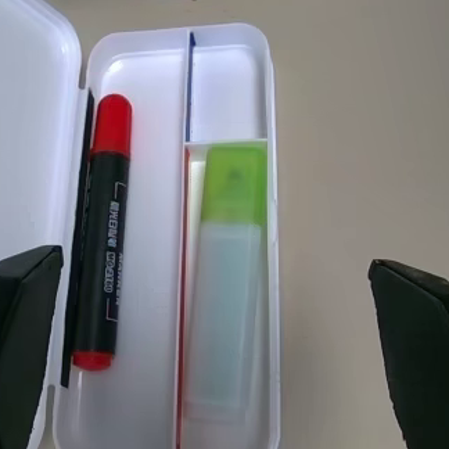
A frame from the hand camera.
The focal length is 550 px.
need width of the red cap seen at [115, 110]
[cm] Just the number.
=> 1.6
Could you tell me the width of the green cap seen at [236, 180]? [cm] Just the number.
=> 2.6
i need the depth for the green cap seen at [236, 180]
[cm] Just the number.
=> 23.1
